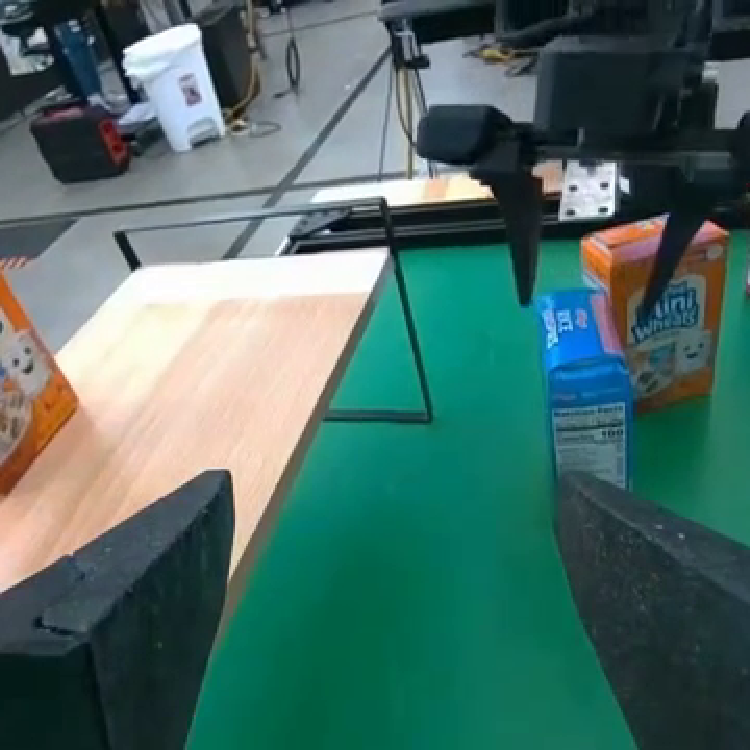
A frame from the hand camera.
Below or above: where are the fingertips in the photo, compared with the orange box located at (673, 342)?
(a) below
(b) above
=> a
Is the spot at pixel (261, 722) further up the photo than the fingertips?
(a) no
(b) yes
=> a
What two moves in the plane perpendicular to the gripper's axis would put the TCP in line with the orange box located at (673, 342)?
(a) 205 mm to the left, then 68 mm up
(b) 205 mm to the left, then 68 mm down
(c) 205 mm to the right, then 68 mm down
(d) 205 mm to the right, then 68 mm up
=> c
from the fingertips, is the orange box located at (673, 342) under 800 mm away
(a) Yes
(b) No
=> a
